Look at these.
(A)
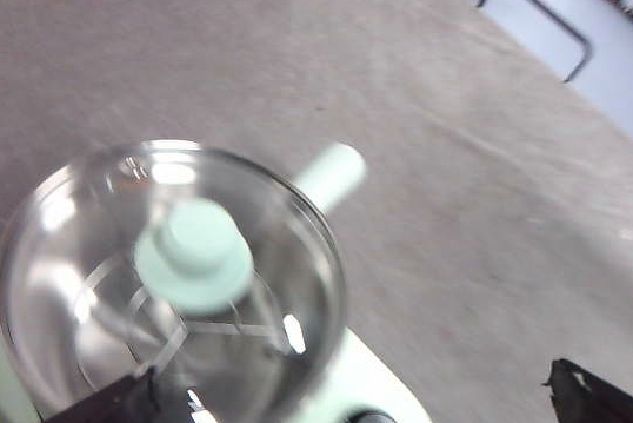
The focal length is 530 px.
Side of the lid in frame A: left.
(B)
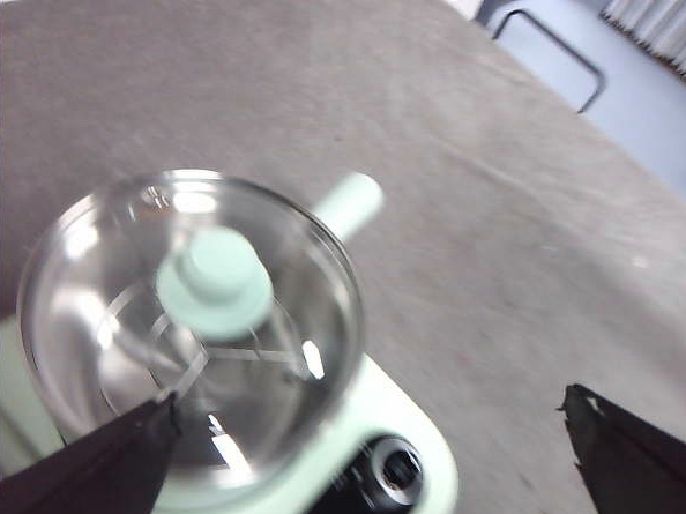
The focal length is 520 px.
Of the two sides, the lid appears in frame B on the left.
